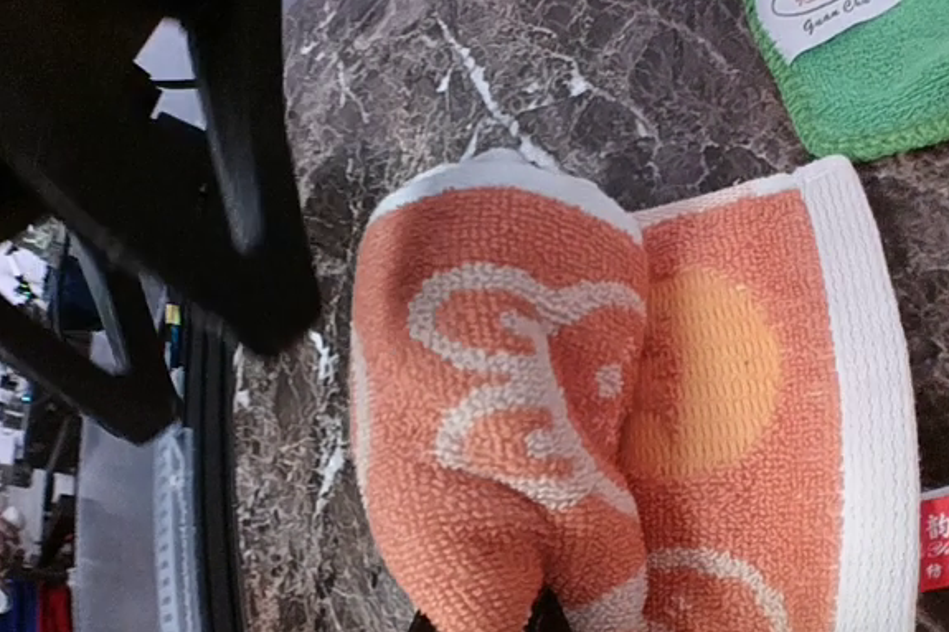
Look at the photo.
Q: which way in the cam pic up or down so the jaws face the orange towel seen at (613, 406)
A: up
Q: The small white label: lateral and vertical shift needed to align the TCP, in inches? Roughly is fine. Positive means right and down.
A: [3, -4]
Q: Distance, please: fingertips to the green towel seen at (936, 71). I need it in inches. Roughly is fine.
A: 5
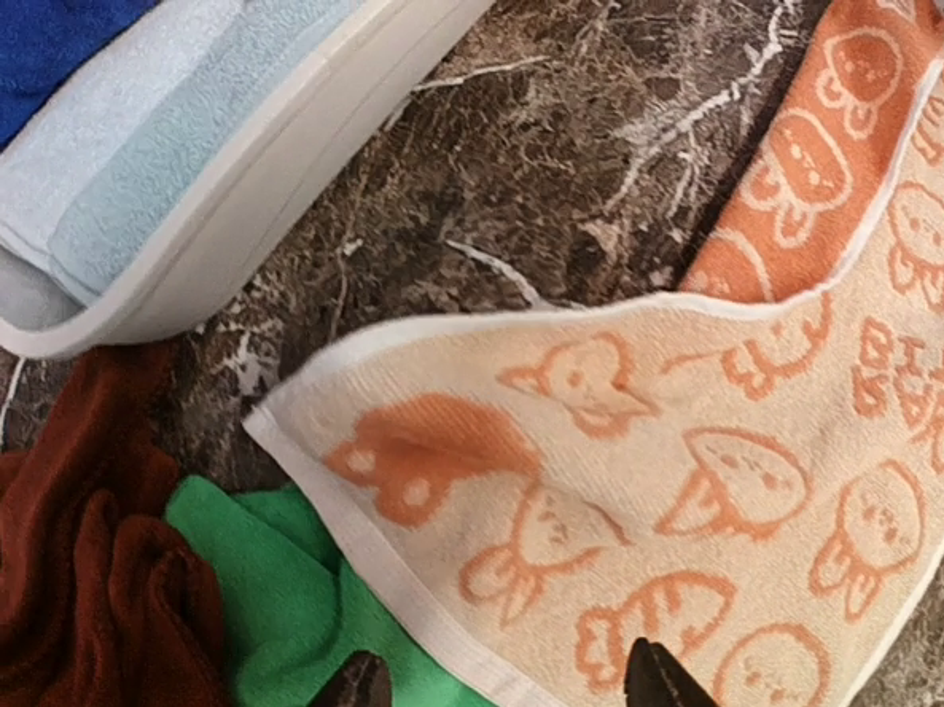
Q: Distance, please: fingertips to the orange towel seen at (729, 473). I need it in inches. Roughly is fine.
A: 5
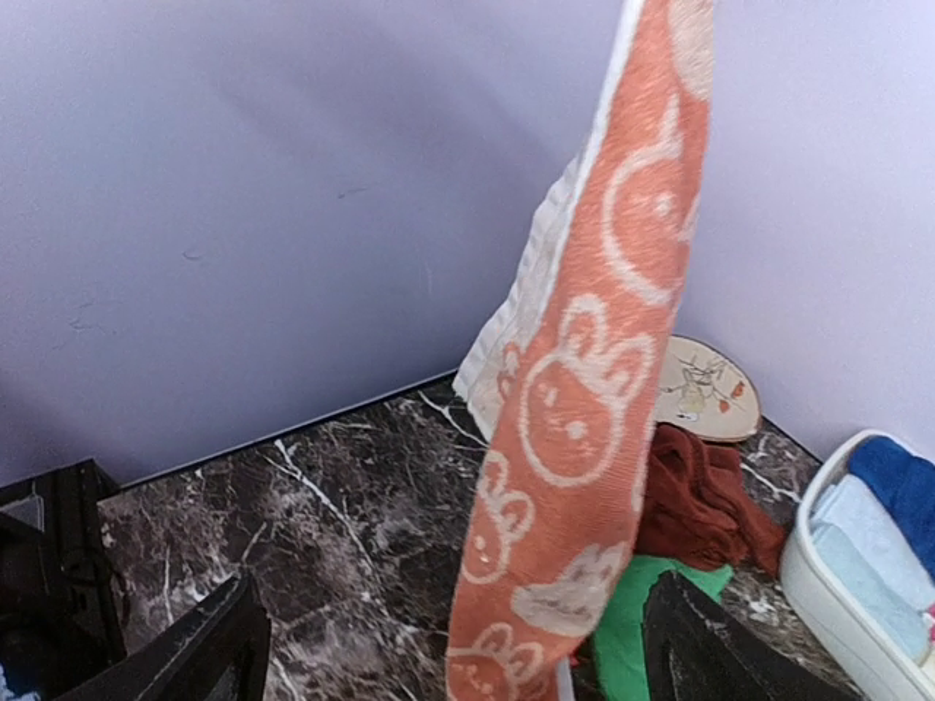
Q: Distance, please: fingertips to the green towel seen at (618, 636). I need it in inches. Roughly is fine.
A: 12
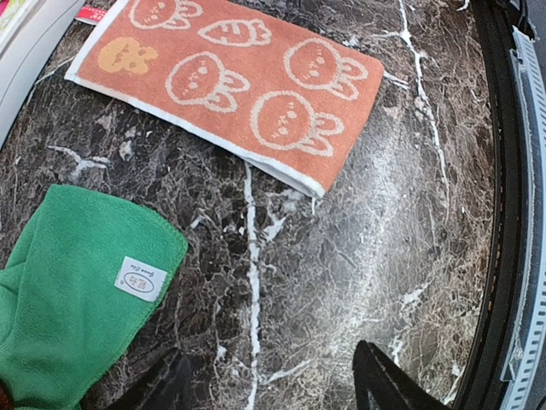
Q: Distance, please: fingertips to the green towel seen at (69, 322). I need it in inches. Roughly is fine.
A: 7
